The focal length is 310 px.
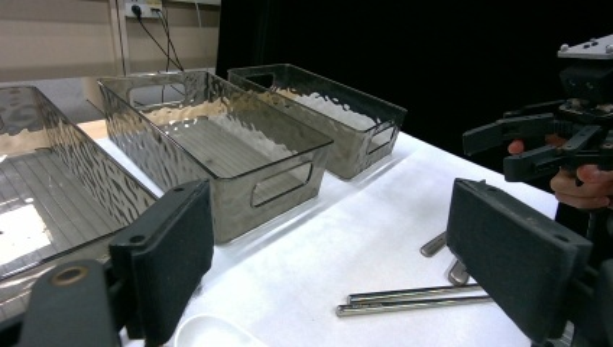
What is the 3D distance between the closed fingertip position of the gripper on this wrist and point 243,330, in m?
0.16

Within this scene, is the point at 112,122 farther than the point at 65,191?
Yes

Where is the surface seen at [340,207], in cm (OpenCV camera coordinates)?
(4.1, 4.1, 37.8)

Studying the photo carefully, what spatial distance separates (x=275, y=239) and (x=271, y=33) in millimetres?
1109

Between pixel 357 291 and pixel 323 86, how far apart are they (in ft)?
1.32

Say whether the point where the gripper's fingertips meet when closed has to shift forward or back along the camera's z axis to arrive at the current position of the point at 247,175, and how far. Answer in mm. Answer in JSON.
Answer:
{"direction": "forward", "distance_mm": 152}

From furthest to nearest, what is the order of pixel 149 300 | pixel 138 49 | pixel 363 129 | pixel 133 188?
pixel 138 49 > pixel 363 129 > pixel 133 188 > pixel 149 300

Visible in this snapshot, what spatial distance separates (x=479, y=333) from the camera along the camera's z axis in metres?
0.26

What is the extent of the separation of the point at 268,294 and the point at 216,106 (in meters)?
0.33

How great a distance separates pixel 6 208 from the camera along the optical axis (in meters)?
0.28

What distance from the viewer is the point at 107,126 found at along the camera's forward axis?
402mm

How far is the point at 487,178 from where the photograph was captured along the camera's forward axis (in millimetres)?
515

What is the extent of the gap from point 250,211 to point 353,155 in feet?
0.56

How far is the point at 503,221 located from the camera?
77 mm

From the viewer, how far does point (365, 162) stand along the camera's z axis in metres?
0.45

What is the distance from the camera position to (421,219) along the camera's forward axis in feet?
1.27

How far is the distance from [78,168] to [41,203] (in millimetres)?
44

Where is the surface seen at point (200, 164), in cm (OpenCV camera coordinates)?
(-9.0, -0.8, 26.5)

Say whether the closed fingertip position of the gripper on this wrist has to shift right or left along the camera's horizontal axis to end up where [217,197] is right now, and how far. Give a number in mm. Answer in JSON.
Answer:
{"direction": "left", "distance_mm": 84}

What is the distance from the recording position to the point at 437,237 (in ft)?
1.17

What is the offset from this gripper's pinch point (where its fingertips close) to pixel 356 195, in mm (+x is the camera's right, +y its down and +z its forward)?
(54, 21, 291)

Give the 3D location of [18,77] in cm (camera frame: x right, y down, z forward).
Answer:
(-126.9, -42.4, 137.2)

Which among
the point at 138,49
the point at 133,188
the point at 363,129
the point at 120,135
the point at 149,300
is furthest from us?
the point at 138,49

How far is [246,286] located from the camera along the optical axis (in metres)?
0.26

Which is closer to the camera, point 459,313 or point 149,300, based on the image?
point 149,300

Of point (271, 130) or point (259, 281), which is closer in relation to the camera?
point (259, 281)

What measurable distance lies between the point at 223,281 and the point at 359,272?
124 mm
